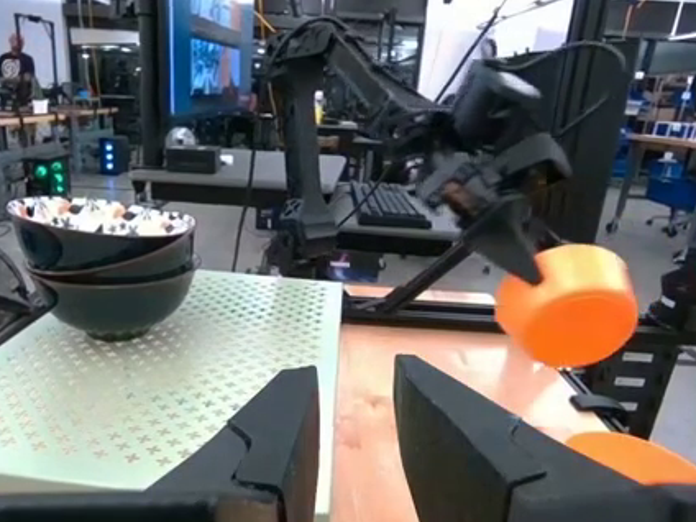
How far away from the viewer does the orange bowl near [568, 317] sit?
46.3 centimetres
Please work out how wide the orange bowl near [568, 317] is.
11.3 centimetres
